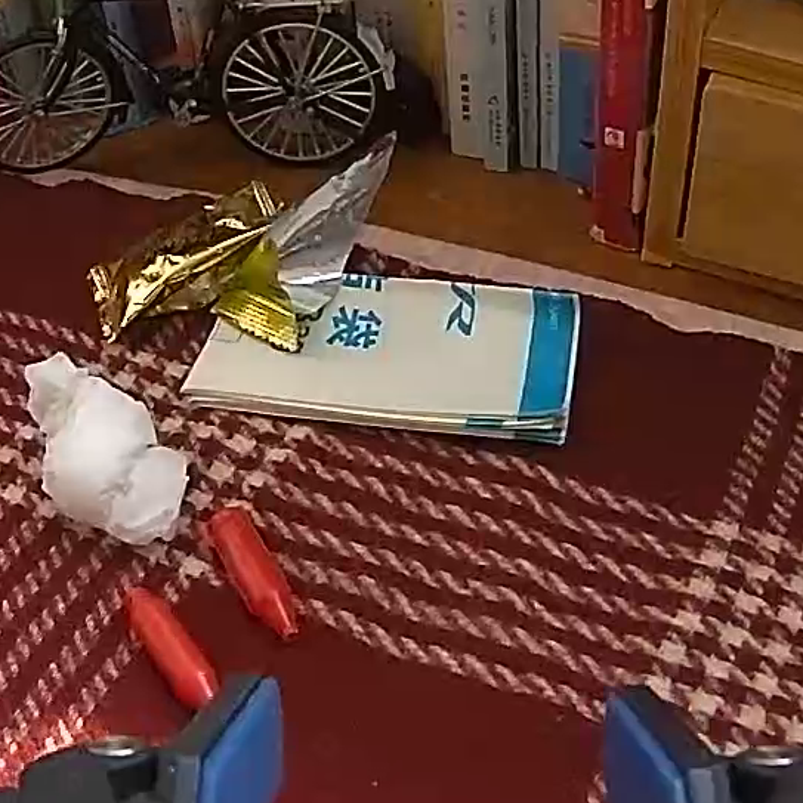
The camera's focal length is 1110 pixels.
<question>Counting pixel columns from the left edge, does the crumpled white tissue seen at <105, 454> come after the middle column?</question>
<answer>no</answer>
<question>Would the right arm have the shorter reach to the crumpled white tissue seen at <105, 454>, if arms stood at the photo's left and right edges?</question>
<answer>no</answer>
